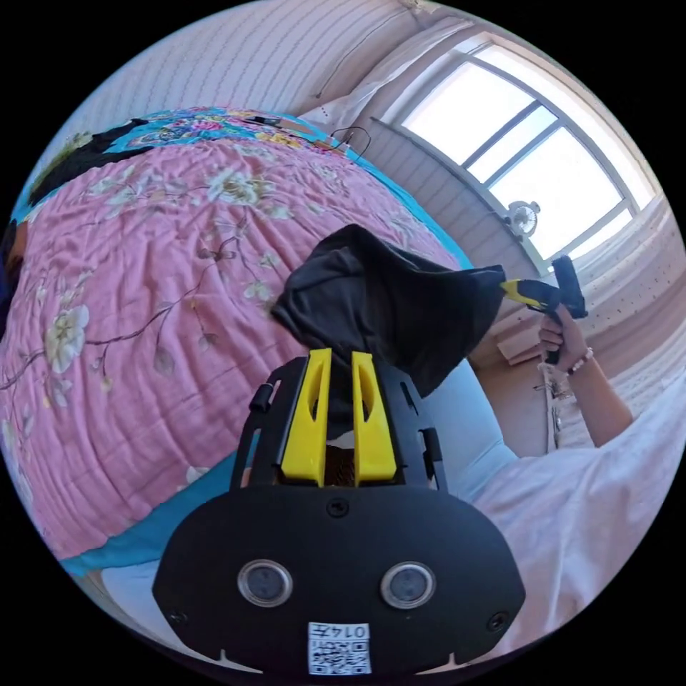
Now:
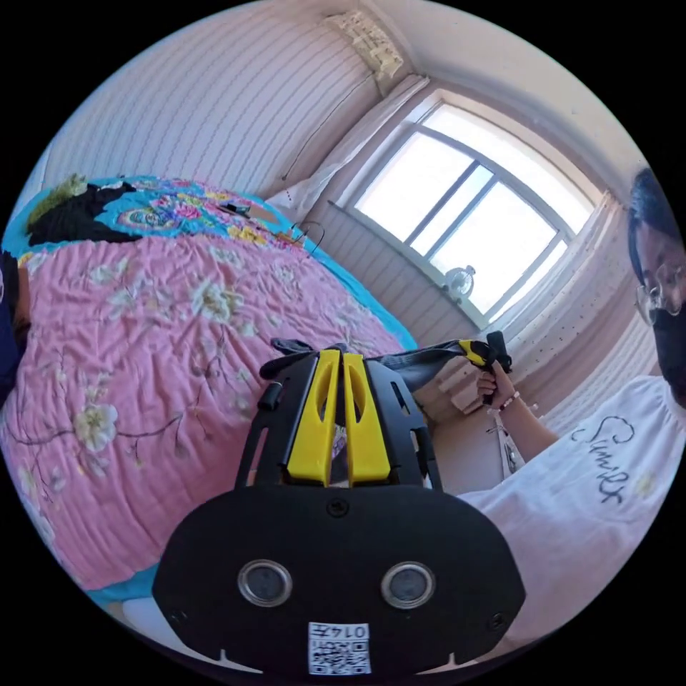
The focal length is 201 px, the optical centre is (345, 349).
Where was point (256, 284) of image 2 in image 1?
[291, 175]
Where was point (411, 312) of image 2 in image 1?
[469, 238]
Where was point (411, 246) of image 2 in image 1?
[469, 170]
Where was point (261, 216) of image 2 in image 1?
[294, 128]
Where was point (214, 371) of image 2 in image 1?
[228, 252]
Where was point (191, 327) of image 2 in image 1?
[204, 211]
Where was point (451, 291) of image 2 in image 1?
[513, 226]
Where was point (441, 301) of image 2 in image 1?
[502, 233]
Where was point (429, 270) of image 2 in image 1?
[489, 198]
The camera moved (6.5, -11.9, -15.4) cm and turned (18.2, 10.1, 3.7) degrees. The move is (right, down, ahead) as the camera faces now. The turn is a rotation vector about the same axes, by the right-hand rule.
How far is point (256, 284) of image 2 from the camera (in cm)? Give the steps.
Same point in image 1: (291, 175)
Lens distortion: too large to triangulate
Depth by eye ≈ 80.8 cm
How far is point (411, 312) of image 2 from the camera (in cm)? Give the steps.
Same point in image 1: (469, 238)
Lens distortion: too large to triangulate
Depth by eye ≈ 219.6 cm
